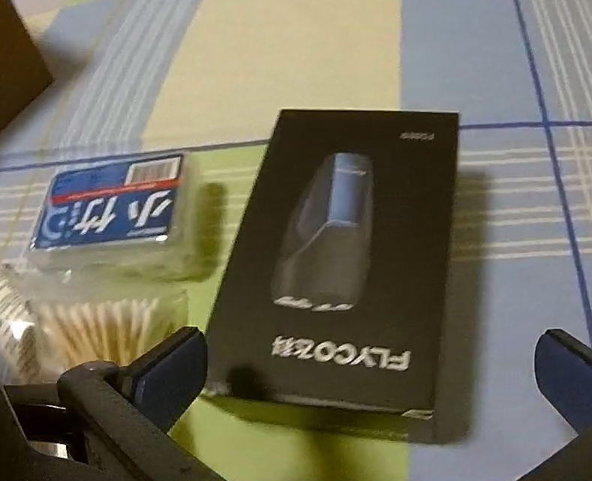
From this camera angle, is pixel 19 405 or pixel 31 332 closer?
pixel 19 405

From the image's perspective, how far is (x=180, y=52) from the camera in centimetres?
36.9

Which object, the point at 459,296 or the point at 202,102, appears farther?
the point at 202,102

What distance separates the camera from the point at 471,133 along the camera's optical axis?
280 mm

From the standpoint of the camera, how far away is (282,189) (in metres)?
0.226

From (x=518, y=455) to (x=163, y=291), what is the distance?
17.1cm

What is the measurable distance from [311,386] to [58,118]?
27.7cm

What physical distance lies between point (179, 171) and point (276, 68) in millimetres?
110

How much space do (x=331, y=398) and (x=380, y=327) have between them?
0.029 m

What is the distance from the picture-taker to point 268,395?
0.601 ft

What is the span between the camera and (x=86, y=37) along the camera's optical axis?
0.407 meters

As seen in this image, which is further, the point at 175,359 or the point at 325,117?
the point at 325,117

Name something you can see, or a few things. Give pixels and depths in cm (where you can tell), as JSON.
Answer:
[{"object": "checked tablecloth", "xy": [341, 12], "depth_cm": 35.6}, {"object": "blue-labelled clear case", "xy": [118, 214]}, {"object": "matte black carton", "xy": [358, 260], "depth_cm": 20.0}, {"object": "clear swab pack", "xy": [109, 326]}]

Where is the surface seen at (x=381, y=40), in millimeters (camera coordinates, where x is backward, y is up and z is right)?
(-334, 124, 52)

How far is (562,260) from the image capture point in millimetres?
231

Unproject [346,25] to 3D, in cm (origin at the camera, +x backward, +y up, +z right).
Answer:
(-34.7, 13.9, 3.1)

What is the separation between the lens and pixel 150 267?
0.855 ft

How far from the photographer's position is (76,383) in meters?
0.089
